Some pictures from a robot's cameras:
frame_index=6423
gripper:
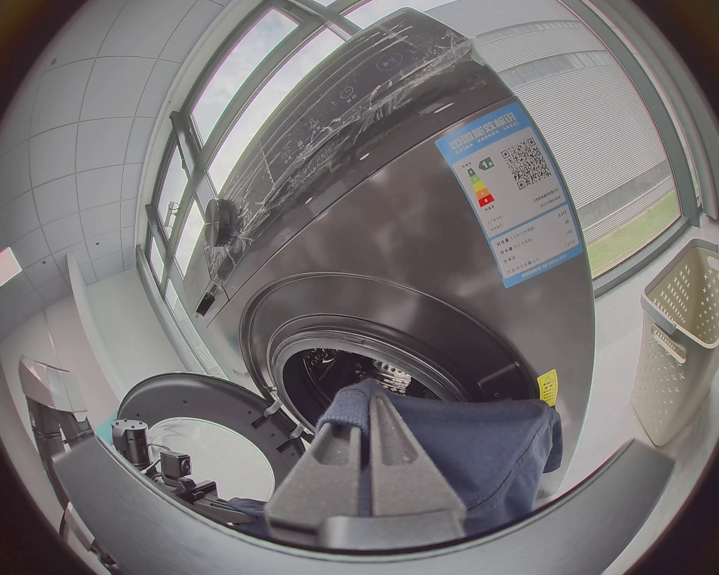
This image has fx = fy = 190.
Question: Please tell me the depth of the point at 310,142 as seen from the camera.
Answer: 13.8 cm

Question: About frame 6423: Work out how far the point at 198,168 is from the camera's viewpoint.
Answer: 114.3 cm

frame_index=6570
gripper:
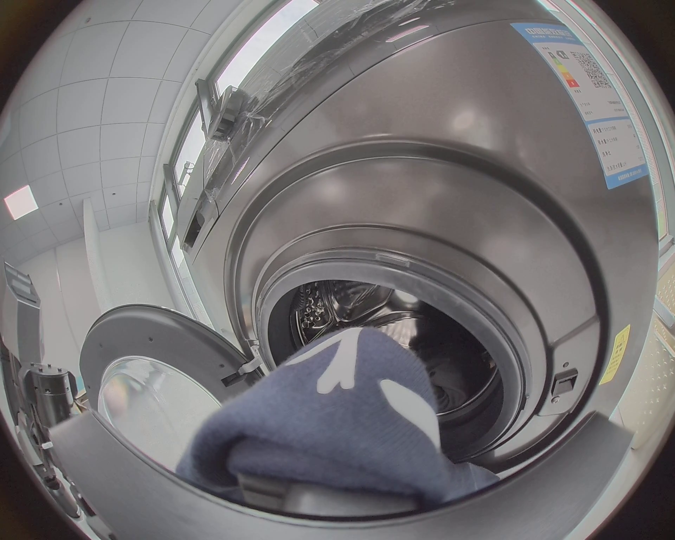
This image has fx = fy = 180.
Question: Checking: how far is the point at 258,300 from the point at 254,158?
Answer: 16.0 cm

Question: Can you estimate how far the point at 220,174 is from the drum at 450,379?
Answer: 42.4 cm

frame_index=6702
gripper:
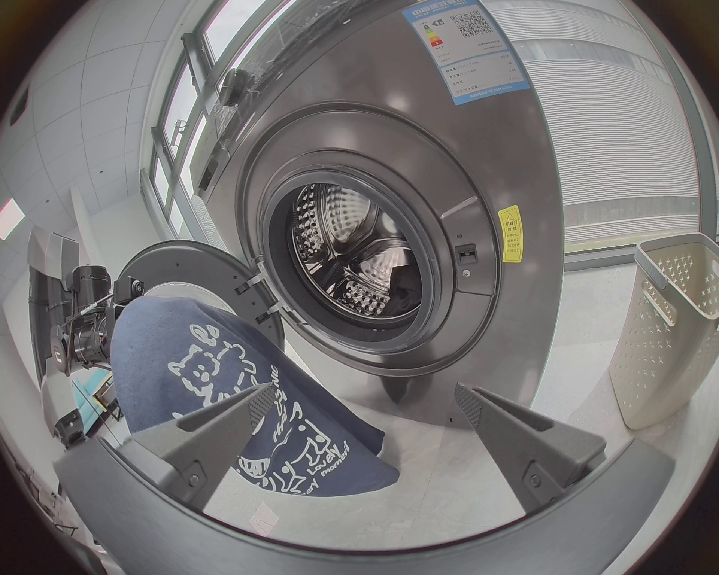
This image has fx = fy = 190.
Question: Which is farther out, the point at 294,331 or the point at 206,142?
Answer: the point at 294,331

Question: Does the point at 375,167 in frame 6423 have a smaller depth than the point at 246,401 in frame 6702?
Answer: no

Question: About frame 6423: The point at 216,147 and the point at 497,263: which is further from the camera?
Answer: the point at 216,147

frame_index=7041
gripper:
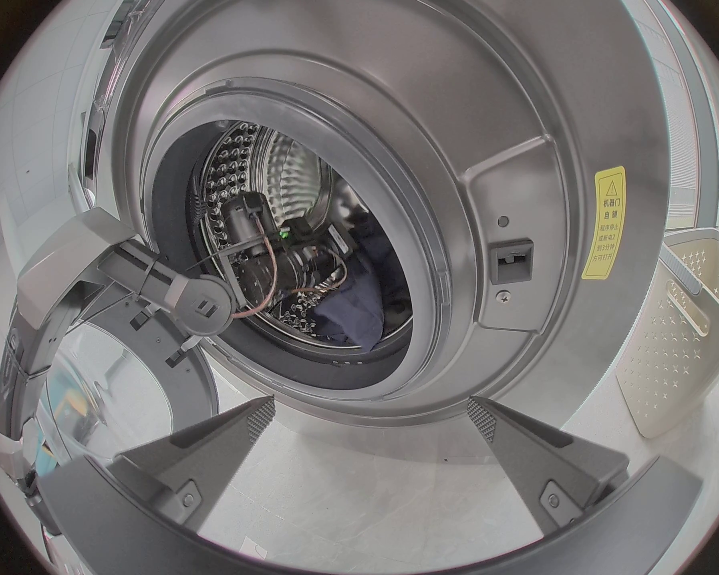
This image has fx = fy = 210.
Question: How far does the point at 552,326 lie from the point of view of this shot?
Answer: 9.2 cm

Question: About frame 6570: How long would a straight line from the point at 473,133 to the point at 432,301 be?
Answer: 10.5 cm

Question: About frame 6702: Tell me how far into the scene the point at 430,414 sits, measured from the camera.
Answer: 40.8 cm

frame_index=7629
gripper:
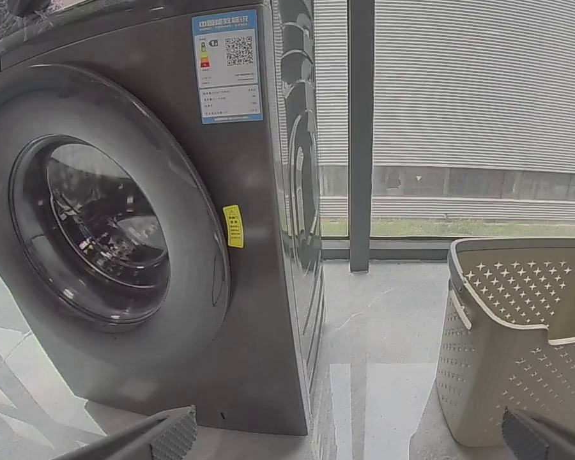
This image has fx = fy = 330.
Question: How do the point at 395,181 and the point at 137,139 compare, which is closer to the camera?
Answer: the point at 137,139

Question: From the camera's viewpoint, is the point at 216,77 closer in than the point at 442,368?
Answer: yes

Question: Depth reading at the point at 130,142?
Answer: 37.9 cm

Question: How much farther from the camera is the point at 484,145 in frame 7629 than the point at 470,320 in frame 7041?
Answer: 86.7 cm

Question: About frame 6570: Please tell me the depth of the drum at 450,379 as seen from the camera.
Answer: 22.8 cm

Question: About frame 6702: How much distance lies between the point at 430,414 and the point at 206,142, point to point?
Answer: 76.4 cm

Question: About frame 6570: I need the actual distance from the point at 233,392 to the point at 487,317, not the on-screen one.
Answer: 35.2 cm

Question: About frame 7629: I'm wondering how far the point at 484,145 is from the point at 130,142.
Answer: 105.5 cm

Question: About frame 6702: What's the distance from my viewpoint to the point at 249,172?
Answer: 26.4 cm

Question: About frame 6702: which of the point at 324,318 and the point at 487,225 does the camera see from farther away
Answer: the point at 324,318

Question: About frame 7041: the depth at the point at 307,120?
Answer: 7.4 cm

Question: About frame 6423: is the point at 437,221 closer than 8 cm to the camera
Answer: no

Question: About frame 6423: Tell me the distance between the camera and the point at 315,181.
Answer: 15.0 cm

